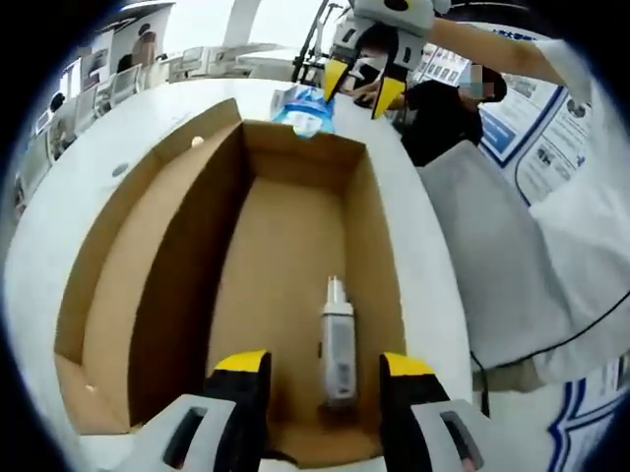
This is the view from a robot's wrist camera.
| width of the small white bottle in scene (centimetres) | 2.7 |
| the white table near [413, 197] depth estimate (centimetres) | 36.1 |
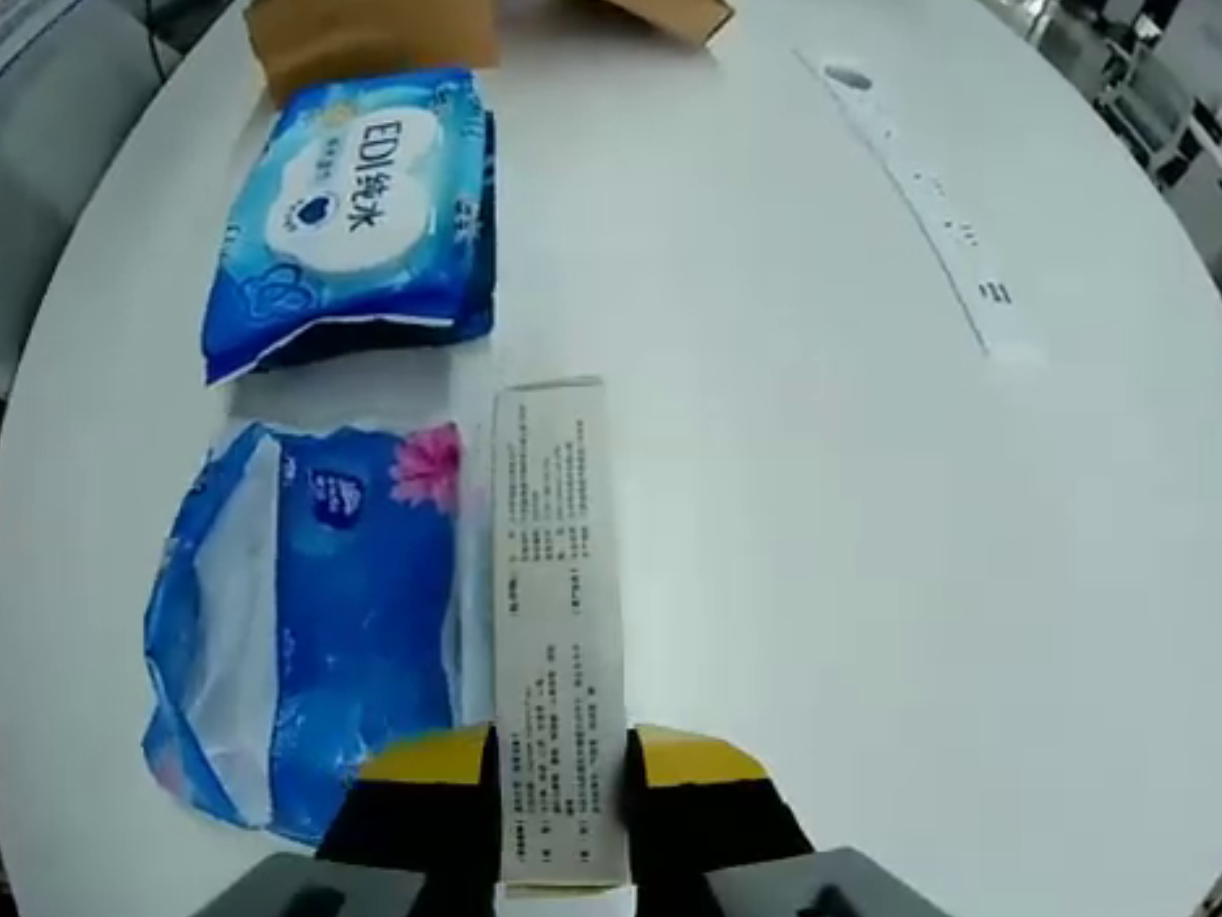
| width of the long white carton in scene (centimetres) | 2.6 |
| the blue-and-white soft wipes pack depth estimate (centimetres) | 18.9 |
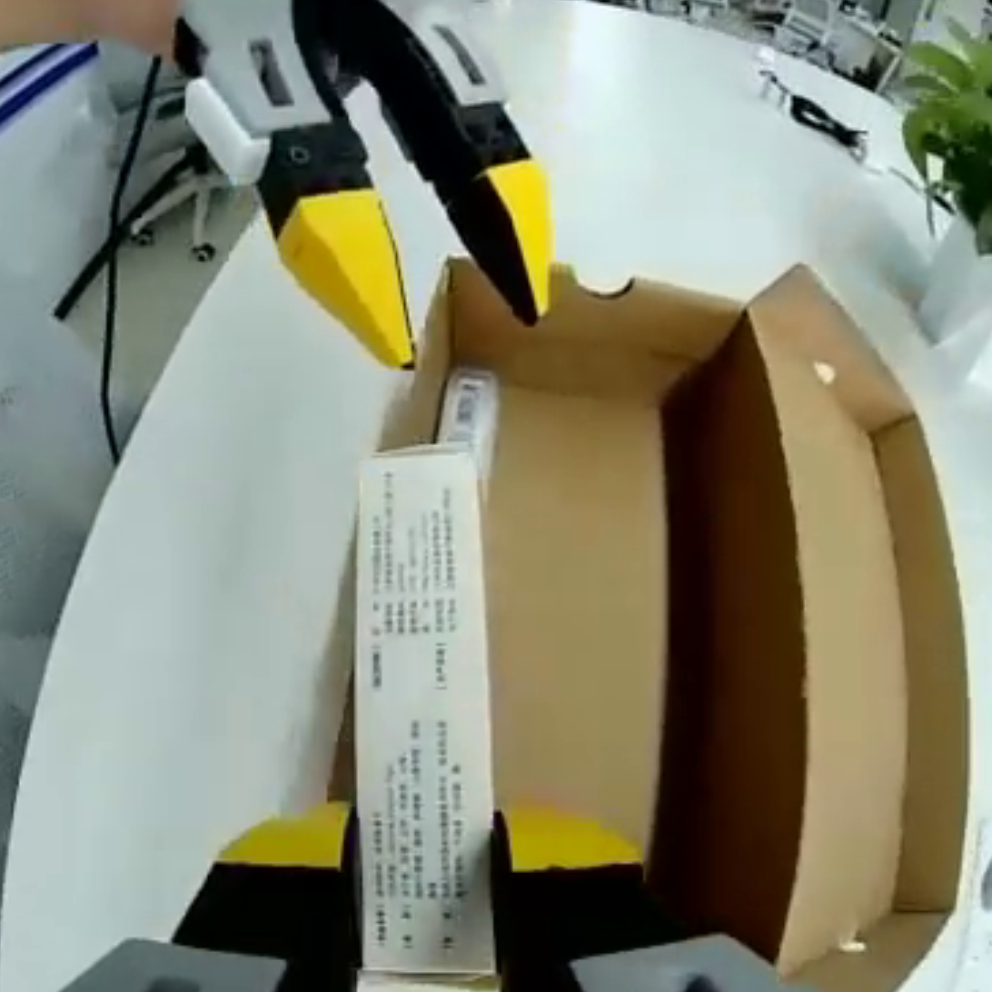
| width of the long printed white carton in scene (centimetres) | 2.7 |
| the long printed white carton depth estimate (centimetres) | 11.2 |
